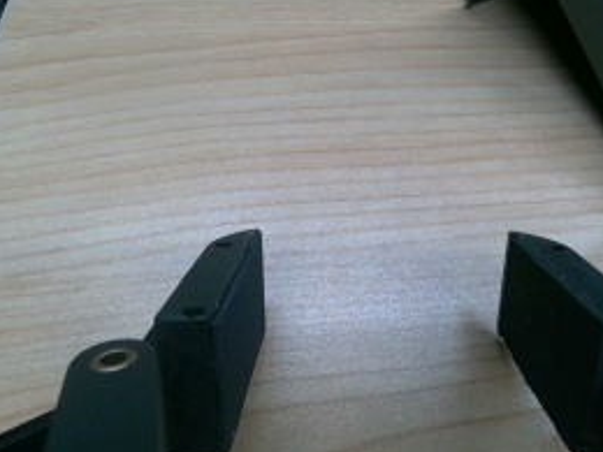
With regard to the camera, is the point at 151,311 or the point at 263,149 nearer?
the point at 151,311

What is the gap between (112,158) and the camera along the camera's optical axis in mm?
135

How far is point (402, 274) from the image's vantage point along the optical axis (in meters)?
0.115

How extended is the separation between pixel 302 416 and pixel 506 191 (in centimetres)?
7.6

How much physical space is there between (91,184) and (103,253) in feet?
0.070

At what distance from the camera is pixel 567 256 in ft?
0.258

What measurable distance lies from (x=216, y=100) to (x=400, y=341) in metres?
0.085

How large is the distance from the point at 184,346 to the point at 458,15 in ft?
0.489

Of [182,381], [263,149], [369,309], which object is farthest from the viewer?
[263,149]

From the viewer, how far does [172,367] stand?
67 mm

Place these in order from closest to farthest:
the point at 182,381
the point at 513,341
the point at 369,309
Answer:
the point at 182,381 → the point at 513,341 → the point at 369,309

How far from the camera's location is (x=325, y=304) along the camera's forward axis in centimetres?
11.2

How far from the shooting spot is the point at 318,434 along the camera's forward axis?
0.097 meters

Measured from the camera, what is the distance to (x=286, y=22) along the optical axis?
16.4 cm

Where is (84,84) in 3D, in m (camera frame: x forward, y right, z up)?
(0.150, -0.062, 0.041)

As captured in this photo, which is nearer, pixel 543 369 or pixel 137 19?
pixel 543 369

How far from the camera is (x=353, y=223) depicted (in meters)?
0.123

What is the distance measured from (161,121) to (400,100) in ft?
0.222

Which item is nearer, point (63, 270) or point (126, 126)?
point (63, 270)

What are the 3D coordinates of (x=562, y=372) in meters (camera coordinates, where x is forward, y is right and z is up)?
(0.072, 0.039, -0.022)

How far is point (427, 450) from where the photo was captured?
0.095 m

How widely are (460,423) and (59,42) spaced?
156mm

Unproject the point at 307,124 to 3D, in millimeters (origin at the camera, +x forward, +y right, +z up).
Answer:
(140, 2, 28)
